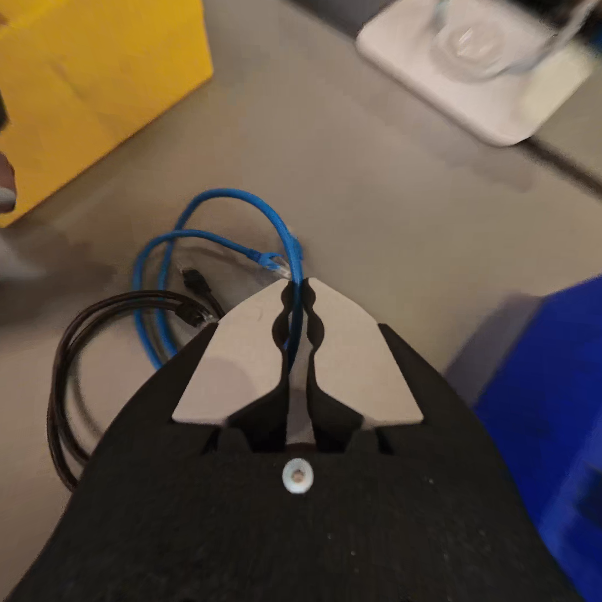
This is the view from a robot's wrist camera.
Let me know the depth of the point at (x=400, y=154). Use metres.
0.264
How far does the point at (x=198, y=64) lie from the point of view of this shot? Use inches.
10.3
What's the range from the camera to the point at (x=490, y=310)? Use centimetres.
22.4
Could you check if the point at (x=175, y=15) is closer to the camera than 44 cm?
yes
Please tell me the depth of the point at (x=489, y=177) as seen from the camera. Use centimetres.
25.7
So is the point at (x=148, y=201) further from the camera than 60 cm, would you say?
no
